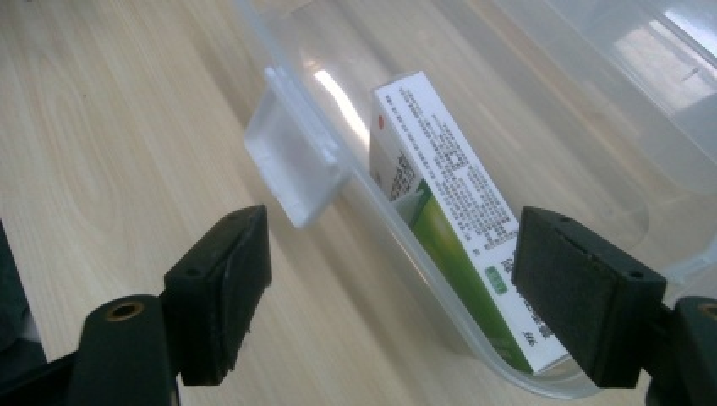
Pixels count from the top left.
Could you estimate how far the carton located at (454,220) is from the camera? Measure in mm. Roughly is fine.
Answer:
158
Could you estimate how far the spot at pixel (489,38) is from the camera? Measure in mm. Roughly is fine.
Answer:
310
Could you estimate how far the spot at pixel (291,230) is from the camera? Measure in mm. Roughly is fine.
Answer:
256
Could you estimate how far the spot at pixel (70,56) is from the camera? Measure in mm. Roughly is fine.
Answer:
302
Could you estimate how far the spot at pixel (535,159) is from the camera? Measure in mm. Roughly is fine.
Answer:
274
